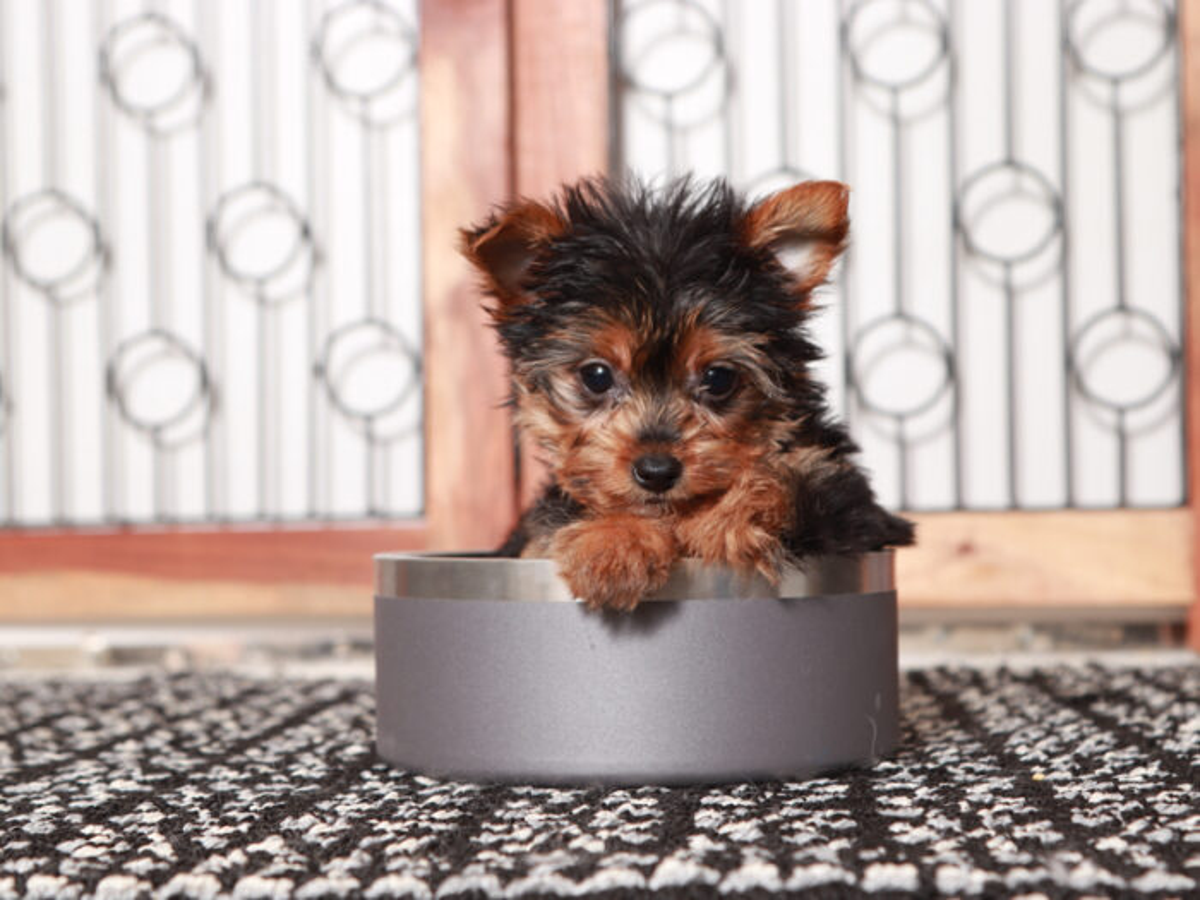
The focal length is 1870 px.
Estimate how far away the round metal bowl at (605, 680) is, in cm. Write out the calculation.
Endpoints: (374, 670), (897, 667)
Real size ≈ 17.2 cm
Size in pixels = √((897 − 374)² + (670 − 667)²) = 523 px
Depth = focal length × real size ÷ size in pixels = 1870 × 17.2 ÷ 523 = 61.5 cm
